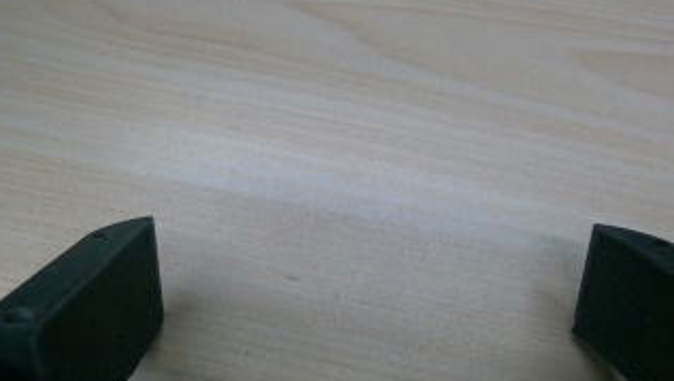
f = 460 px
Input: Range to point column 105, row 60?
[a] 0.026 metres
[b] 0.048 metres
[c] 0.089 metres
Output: c
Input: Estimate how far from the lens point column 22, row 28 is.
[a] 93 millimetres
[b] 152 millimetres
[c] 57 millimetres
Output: a
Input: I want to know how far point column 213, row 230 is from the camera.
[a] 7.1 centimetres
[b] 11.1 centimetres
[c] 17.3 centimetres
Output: a
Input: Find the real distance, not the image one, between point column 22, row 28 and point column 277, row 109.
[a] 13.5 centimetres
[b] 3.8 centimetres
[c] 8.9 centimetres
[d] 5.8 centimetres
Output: d
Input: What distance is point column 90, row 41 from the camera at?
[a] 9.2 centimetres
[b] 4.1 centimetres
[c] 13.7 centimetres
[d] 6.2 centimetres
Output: a
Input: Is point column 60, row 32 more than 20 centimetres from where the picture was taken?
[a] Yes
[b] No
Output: b
